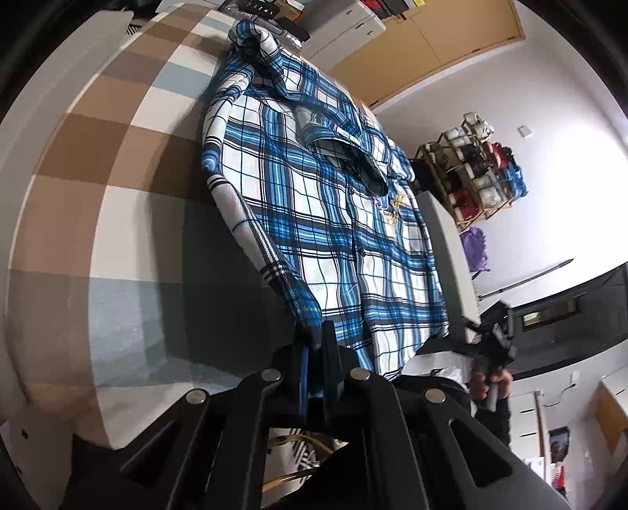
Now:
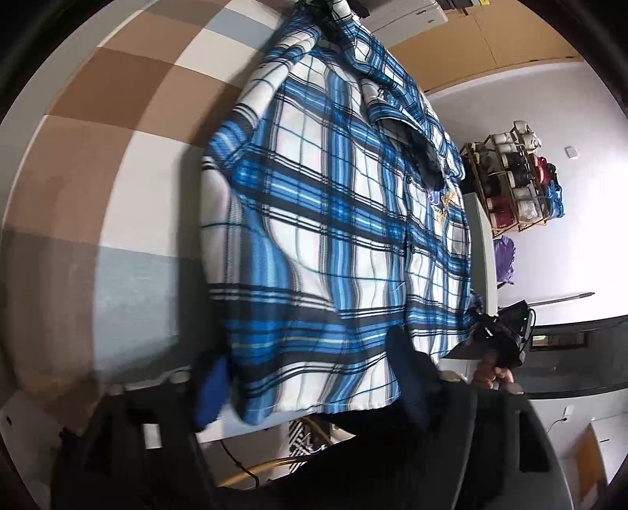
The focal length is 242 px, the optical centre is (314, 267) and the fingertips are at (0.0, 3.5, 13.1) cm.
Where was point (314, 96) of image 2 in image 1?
[249, 133]
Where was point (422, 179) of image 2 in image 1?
[367, 187]
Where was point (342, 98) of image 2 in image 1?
[277, 129]
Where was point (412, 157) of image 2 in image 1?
[353, 170]
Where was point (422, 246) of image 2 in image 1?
[373, 249]
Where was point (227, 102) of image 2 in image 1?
[174, 152]
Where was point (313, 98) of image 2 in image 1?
[249, 135]
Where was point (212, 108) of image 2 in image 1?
[161, 159]
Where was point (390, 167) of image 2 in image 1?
[330, 183]
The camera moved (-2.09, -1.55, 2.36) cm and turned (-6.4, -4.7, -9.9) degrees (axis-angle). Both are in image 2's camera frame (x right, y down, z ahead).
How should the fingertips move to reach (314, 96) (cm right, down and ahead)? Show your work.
Same point in image 1: (249, 133)
Lens distortion: too large to triangulate
Depth ≈ 15.9 cm
Right of the camera ≈ 0.0 cm
Down from the camera ≈ -13.8 cm
From the fingertips = (right, down, depth) - fingertips = (0.0, -13.8, 15.9) - (0.0, 3.5, 13.1) = (0.0, -17.3, 2.8) cm
Would the fingertips close on that exact spot? no
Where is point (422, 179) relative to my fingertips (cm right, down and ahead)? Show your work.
Same point in image 1: (367, 187)
Lens distortion: too large to triangulate
Depth ≈ 28.9 cm
Right of the camera ≈ 14.7 cm
Down from the camera ≈ -12.0 cm
From the fingertips = (right, down, depth) - fingertips = (14.7, -12.0, 28.9) - (0.0, 3.5, 13.1) = (14.7, -15.5, 15.8) cm
Would the fingertips close on that exact spot? no
